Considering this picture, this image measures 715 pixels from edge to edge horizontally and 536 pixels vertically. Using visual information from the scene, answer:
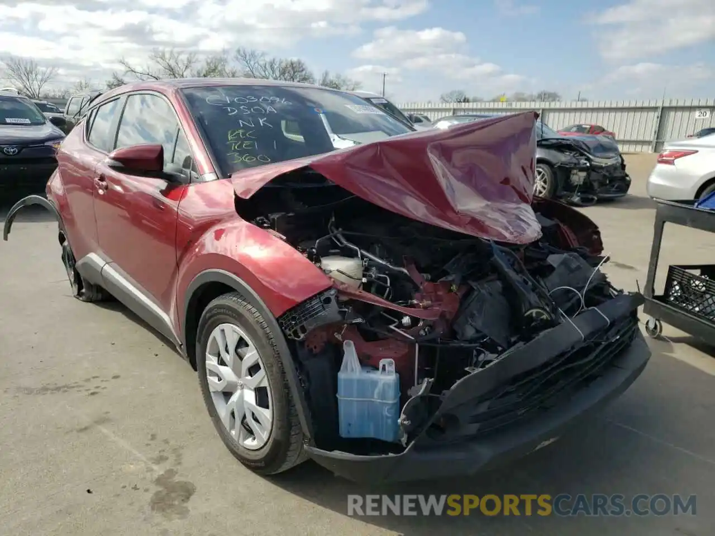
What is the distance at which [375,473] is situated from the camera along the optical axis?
2018mm

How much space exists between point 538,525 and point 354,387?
101 cm

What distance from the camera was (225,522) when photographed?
2293 mm

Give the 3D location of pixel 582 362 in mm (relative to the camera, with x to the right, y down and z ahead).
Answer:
(957, 400, 2352)

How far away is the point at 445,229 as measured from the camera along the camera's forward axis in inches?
105

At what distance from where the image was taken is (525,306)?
7.95ft

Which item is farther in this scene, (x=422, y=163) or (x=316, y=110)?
(x=316, y=110)

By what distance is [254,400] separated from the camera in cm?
242

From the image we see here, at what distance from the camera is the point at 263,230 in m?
2.45

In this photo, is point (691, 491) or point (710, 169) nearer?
point (691, 491)

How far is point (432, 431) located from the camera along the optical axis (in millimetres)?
2070

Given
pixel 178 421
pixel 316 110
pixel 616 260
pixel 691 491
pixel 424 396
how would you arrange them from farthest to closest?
pixel 616 260 → pixel 316 110 → pixel 178 421 → pixel 691 491 → pixel 424 396

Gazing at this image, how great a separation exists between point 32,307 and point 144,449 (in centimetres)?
270

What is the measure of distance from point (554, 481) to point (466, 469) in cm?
82

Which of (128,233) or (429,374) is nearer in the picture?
(429,374)

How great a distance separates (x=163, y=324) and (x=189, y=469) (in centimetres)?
91

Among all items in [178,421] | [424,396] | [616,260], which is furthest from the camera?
[616,260]

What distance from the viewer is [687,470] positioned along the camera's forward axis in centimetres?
268

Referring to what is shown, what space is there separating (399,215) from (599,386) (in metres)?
1.19

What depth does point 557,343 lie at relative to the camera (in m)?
2.20

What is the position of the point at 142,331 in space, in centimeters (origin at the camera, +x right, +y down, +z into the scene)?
(-166, 49, 427)

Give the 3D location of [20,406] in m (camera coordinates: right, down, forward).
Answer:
(-1.94, 0.80, 3.19)

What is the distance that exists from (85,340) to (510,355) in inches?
129
